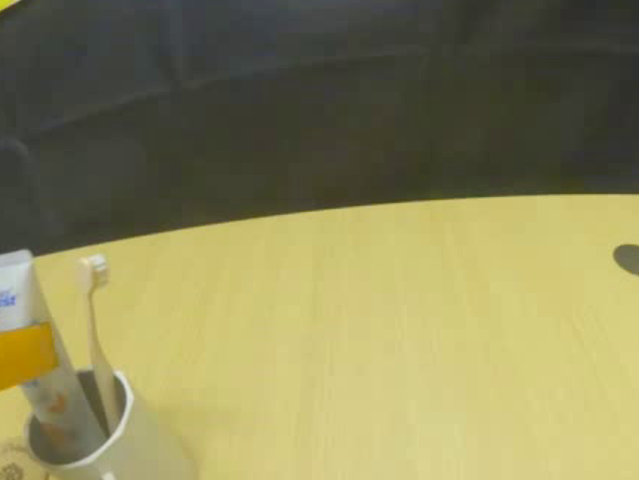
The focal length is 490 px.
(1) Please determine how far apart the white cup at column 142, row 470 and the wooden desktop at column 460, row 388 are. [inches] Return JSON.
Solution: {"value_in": 8.7}
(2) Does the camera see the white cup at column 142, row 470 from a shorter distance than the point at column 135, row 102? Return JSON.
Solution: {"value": true}
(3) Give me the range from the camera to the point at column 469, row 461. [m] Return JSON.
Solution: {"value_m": 0.252}
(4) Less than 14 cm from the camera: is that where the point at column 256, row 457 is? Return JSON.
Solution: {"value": false}
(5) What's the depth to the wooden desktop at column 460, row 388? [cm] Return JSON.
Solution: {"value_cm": 30.6}
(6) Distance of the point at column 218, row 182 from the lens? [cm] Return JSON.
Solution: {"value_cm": 60.2}
